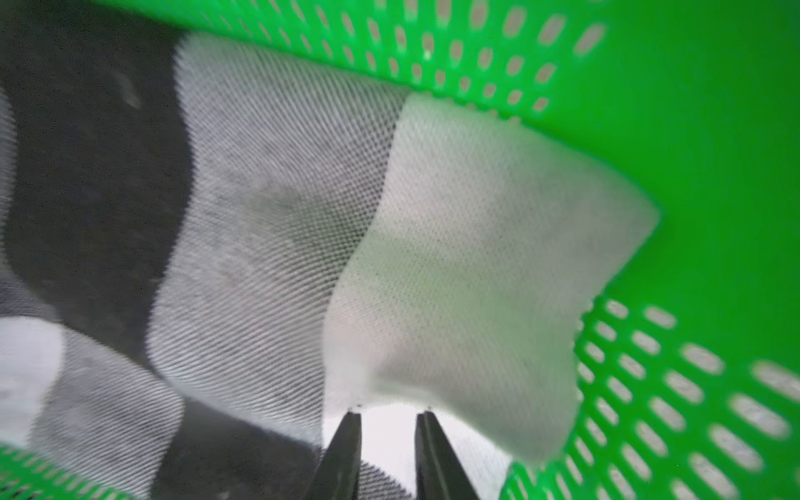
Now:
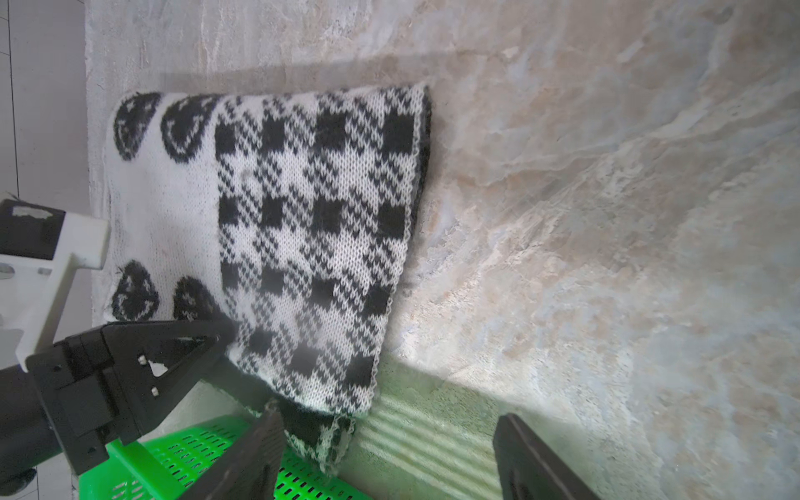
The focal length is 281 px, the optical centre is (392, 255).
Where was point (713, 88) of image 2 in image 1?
out of view
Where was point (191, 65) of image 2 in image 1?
out of view
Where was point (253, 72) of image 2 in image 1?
out of view
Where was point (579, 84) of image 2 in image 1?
out of view
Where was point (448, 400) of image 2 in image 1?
out of view
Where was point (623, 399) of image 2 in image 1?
out of view
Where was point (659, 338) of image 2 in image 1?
out of view
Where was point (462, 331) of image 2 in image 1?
out of view
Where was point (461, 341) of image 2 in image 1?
out of view
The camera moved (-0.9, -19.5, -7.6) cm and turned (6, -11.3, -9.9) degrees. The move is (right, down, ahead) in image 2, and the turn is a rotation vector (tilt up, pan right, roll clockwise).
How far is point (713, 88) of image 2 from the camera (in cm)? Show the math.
In image 1: out of view, so can't triangulate
Depth ≈ 12.8 cm
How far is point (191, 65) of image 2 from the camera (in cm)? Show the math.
In image 1: out of view, so can't triangulate
Depth ≈ 28.7 cm
